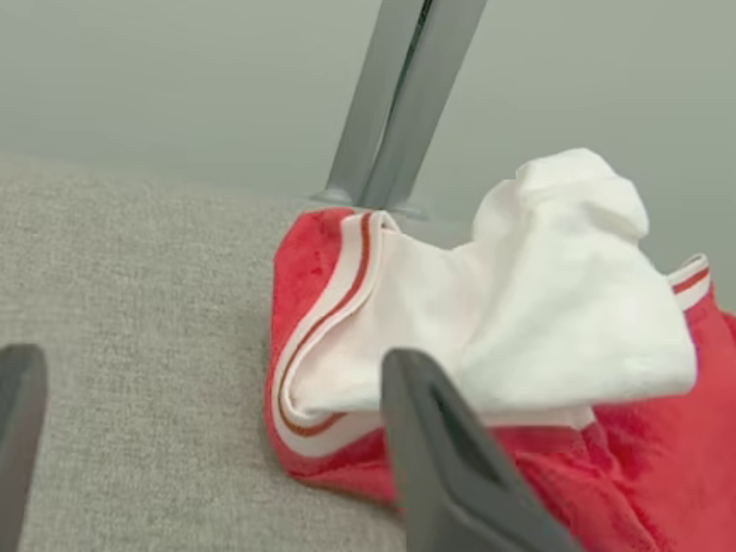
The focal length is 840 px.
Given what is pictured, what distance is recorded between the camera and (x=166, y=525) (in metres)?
0.203

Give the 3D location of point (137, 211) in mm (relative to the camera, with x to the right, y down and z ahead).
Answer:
(-97, -29, 344)

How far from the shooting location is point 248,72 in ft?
2.165

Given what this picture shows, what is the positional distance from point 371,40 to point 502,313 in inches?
19.45

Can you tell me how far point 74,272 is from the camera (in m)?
0.283

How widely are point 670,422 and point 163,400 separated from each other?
0.138 meters

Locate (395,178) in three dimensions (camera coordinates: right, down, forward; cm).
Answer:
(2.1, -8.4, 73.6)

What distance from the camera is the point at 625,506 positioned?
0.214 meters

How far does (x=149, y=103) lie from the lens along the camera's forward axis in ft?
2.148

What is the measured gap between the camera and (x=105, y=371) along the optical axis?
0.243 metres

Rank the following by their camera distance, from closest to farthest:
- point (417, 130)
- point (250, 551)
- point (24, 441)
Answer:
point (24, 441) < point (250, 551) < point (417, 130)

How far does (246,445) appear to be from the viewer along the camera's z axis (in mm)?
236

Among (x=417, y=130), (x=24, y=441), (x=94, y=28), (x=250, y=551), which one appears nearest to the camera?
(x=24, y=441)

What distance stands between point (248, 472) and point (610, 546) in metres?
0.092

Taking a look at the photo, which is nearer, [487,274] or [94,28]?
[487,274]

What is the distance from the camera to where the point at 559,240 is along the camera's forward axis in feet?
0.736

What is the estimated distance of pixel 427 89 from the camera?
2.289ft

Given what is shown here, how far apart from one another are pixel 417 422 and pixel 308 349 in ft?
0.450

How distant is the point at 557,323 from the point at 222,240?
0.166 m

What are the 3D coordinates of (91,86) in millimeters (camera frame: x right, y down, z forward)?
(-217, -153, 637)

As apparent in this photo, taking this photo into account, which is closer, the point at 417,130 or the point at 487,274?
the point at 487,274

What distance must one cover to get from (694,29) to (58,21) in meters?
0.491
